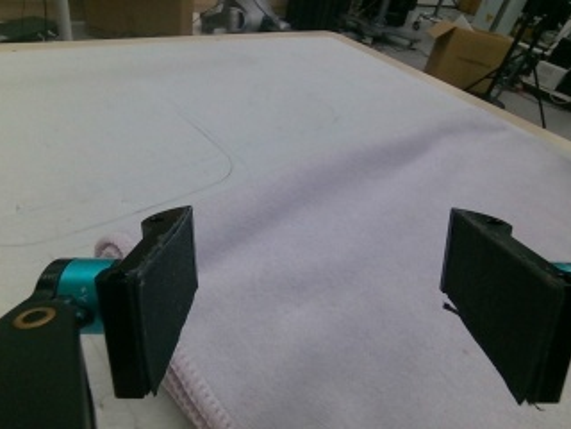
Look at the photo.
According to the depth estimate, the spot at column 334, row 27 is 116.2 inches from the camera.
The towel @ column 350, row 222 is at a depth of 9.0 inches.
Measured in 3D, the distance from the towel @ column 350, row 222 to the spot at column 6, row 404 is 7.7 inches.
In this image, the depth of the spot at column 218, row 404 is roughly 5.0 inches.
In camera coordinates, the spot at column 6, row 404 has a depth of 1.8 inches.
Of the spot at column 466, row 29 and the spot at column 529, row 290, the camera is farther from the spot at column 466, row 29.
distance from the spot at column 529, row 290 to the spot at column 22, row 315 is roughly 3.5 inches
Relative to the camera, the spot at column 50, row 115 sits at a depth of 9.9 inches.
